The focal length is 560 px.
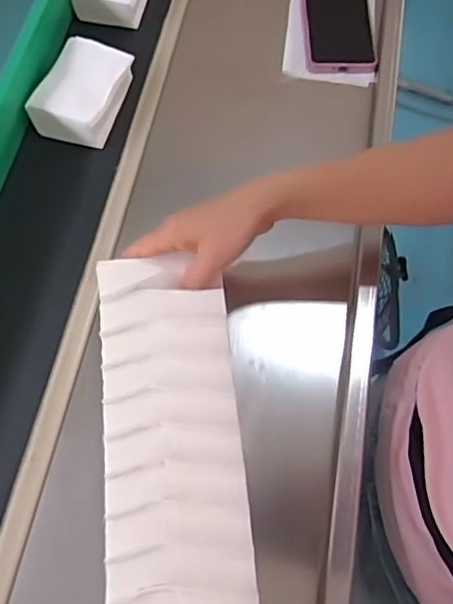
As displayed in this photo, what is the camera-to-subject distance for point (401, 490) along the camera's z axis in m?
0.463

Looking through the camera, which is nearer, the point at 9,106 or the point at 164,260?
the point at 164,260

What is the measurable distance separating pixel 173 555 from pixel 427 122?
161.4 centimetres

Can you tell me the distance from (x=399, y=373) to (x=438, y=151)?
201mm

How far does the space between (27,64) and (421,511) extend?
1.836 ft

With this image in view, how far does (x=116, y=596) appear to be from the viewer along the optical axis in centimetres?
36.7

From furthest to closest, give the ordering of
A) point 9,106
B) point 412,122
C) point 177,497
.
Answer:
point 412,122, point 9,106, point 177,497

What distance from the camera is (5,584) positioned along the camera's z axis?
17.10 inches

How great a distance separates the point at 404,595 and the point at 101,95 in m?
0.578

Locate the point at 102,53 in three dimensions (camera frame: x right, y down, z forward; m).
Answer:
(-0.131, -0.262, 0.593)

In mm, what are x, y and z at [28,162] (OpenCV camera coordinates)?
(-205, -145, 590)

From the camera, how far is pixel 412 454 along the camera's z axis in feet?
1.477

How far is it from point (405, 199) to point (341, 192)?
51 mm

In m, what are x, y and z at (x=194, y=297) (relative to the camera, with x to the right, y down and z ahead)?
(-0.025, -0.004, 0.447)

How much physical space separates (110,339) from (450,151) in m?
0.297

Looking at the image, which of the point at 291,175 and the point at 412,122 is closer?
the point at 291,175

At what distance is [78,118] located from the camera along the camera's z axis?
22.05 inches

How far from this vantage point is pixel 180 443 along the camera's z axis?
40.4 cm

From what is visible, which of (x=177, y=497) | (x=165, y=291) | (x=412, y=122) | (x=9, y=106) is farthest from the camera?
(x=412, y=122)

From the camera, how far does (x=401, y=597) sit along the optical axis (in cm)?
54.4

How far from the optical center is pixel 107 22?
65.5 centimetres

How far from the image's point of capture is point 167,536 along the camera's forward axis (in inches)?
14.97
